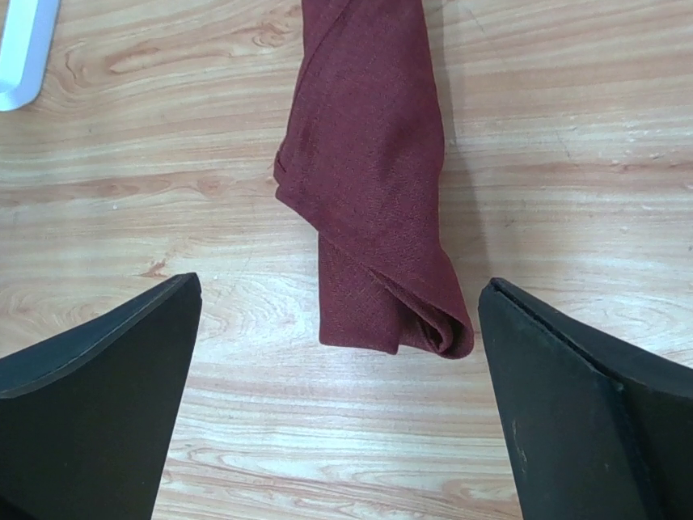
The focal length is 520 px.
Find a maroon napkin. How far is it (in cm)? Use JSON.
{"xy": [357, 166], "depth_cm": 28.4}
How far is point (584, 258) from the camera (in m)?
0.28
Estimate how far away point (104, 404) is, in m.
0.09
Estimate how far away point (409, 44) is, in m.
0.28
